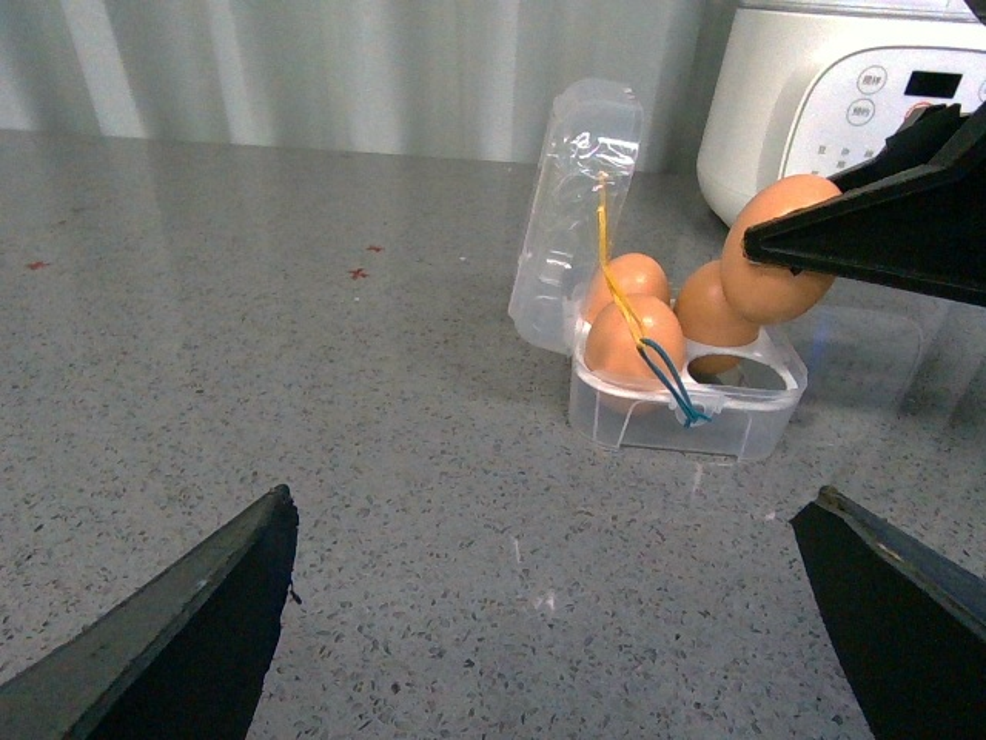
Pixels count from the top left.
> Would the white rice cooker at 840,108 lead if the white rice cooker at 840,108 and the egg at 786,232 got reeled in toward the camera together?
No
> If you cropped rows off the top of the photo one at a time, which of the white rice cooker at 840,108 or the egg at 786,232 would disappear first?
The white rice cooker
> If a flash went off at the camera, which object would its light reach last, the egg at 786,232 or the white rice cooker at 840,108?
The white rice cooker
